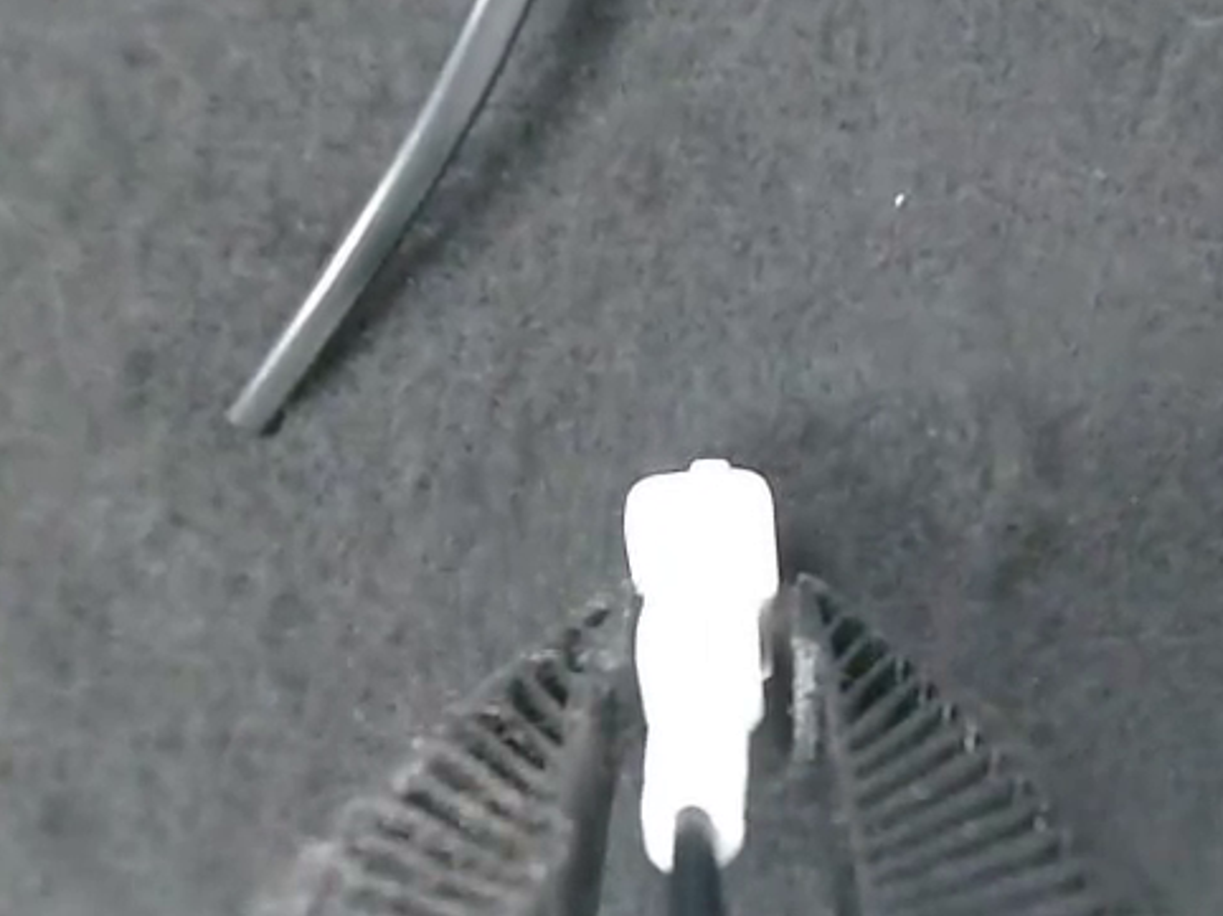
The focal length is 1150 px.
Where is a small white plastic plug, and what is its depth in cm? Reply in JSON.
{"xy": [701, 622], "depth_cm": 11.8}
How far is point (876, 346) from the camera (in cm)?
12.7
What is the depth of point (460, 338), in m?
0.13
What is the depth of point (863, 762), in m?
0.10
